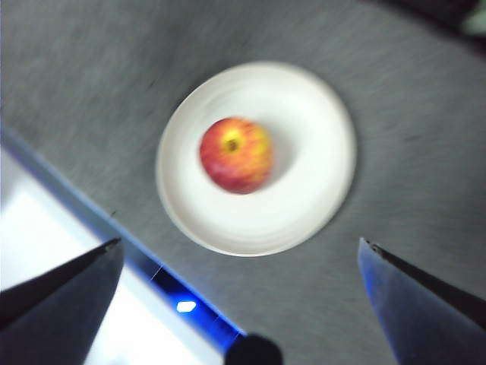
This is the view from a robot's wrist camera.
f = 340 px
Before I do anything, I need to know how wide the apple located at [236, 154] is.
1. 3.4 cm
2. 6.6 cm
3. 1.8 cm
2
